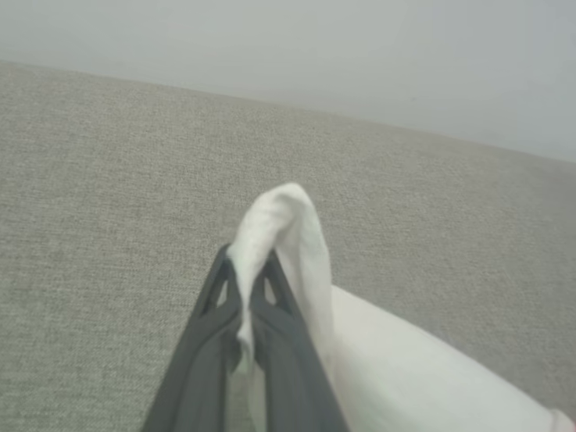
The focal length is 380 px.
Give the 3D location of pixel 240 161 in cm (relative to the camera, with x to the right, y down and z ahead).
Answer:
(-3.2, -3.7, 26.0)

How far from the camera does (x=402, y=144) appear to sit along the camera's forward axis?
352mm

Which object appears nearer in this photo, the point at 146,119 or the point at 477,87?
the point at 146,119

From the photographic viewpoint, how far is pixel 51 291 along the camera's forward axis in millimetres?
153

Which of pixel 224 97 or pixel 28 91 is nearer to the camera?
pixel 28 91

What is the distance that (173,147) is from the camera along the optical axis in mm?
255

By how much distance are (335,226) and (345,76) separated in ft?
1.181

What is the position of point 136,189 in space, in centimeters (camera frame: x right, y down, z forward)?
(-8.5, -1.5, 21.2)

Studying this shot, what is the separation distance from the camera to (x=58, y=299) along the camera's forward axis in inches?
5.97

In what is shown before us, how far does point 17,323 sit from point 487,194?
32.2 cm

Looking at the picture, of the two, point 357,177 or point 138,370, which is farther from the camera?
point 357,177

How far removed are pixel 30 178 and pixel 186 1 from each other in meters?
0.336

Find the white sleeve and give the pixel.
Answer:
(290, 231)

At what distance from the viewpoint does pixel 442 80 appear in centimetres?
55.6

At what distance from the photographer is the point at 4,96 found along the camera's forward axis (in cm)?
25.4

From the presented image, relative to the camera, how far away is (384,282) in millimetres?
210

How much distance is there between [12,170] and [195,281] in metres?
0.121

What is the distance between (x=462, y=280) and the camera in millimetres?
228
